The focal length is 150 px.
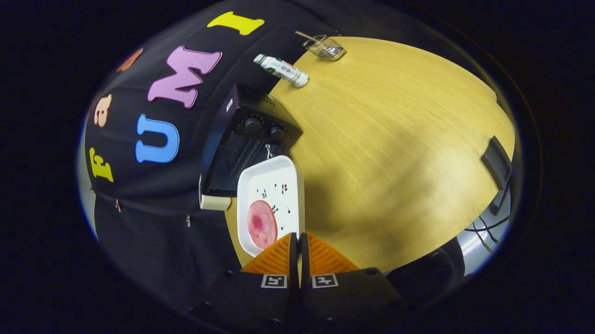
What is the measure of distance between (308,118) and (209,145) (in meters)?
0.29

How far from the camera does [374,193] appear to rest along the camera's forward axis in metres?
0.24

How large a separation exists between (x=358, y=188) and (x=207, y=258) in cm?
120.3

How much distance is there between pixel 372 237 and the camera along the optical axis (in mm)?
224

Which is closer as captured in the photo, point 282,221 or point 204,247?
point 282,221

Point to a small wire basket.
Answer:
(324, 47)

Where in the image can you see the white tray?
(274, 185)

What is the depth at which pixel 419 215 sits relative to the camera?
0.17m

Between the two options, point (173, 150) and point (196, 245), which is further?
point (196, 245)

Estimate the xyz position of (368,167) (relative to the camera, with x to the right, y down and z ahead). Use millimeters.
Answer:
(119, -12, 253)

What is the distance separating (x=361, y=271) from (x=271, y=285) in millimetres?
51

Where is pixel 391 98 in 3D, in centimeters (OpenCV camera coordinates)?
(17.4, -16.8, 22.3)

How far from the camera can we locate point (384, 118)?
236mm

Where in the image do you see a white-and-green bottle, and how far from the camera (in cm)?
[281, 70], 34.7 cm

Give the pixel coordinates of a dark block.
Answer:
(496, 161)

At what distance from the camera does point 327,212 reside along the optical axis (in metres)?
0.30

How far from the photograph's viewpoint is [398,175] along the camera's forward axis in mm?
211

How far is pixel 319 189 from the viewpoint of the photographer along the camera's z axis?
1.069 ft

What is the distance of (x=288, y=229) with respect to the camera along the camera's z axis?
16.6 centimetres

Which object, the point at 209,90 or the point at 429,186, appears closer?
the point at 429,186

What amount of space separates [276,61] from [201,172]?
2.814 ft
